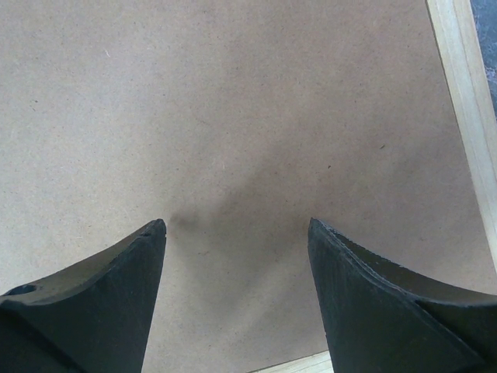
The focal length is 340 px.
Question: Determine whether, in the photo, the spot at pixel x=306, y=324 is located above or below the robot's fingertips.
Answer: Below.

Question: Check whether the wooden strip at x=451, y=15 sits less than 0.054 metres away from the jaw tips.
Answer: No.

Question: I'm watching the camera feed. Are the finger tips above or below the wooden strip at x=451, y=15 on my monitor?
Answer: Below.

